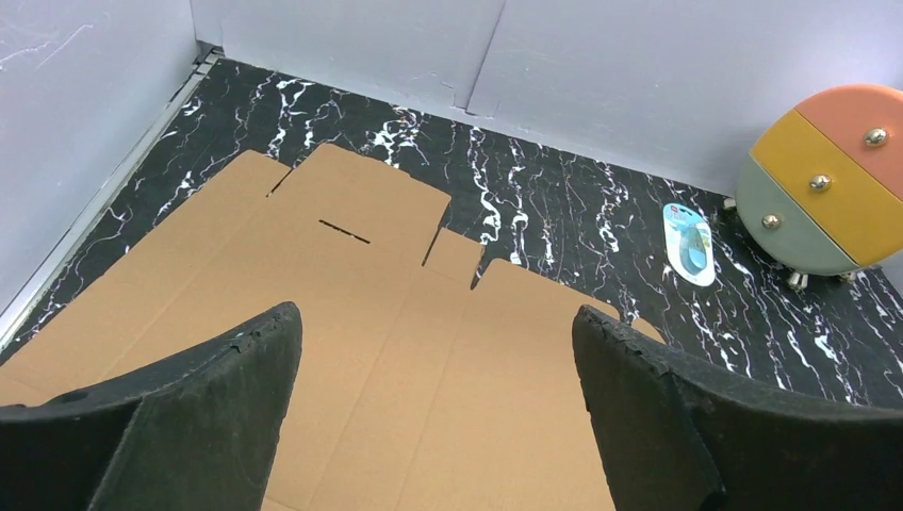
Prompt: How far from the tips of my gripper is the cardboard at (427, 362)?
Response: 289 mm, roughly.

